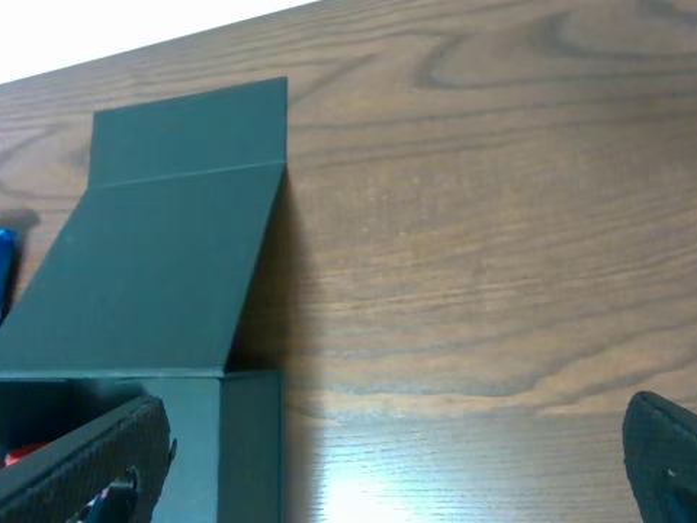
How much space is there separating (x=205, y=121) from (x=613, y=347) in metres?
0.371

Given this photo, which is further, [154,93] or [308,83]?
[154,93]

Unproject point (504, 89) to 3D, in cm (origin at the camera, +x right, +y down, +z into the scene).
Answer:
(11.7, -12.8, 34.1)

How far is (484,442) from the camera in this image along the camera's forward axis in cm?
30.7

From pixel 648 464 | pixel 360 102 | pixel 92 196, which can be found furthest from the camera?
pixel 92 196

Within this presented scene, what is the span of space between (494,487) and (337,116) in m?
0.296

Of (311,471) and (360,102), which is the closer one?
(311,471)

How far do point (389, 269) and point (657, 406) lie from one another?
27.0 centimetres

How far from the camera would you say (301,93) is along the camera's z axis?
1.306ft

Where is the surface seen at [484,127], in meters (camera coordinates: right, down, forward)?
(0.101, -0.100, 0.342)

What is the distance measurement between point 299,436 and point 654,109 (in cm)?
34.1

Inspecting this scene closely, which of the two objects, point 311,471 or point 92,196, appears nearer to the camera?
point 311,471

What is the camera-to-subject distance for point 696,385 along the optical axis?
0.890ft

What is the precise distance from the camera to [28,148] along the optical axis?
49.1 centimetres

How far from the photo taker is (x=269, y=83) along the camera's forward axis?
41.0 centimetres

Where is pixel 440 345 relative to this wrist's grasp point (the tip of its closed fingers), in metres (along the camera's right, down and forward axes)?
(0.057, 0.024, 0.232)

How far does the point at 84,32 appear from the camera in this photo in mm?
482

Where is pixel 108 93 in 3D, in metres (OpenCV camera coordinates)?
(-0.229, -0.161, 0.469)

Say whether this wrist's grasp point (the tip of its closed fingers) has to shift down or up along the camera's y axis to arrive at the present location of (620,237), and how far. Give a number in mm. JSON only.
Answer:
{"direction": "up", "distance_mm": 50}

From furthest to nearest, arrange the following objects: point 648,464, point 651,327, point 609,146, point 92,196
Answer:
point 92,196
point 609,146
point 651,327
point 648,464

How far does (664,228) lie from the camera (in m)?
0.290

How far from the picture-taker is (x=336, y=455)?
0.339m

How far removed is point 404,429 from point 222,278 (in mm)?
163

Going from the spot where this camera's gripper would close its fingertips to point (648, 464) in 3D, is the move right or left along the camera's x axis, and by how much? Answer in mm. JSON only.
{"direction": "right", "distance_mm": 45}

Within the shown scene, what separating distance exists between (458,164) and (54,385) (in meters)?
0.370

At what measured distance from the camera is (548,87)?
331mm

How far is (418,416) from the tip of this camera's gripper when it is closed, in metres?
0.244
